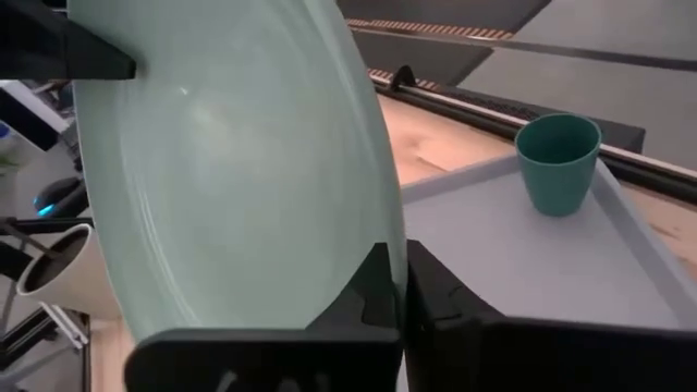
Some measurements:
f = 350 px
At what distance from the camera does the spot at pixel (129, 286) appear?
Depth: 8.3 inches.

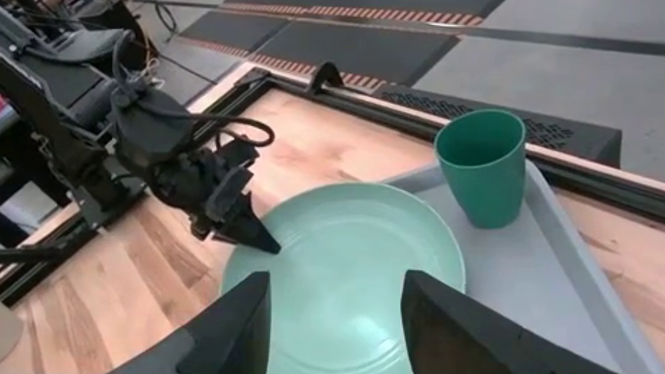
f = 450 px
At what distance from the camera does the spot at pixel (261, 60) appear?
Depth: 122.1 inches.

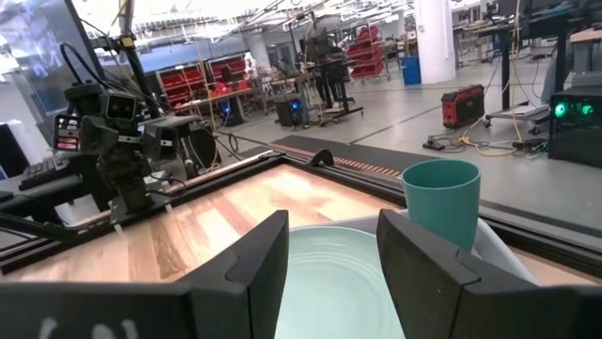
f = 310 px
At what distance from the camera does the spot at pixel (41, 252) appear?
Depth: 24.0 inches.

